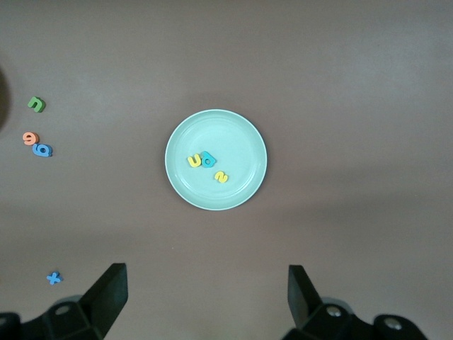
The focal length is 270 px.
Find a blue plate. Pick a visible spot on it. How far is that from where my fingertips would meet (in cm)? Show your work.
Where the fingertips would meet: at (210, 270), depth ~ 16.4 cm
Blue plate: at (221, 132), depth ~ 54.1 cm
Ahead = object depth - fingertip depth = 54.1 - 16.4 = 37.7 cm
Right of the fingertips ~ -0.3 cm
Down from the fingertips ~ -13.5 cm
Distance = sqrt(ahead**2 + right**2 + down**2) = sqrt(37.7**2 + (-0.3)**2 + (-13.5)**2) = 40.0 cm
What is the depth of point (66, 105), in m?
0.540
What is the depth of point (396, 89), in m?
0.533
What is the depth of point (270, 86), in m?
0.532
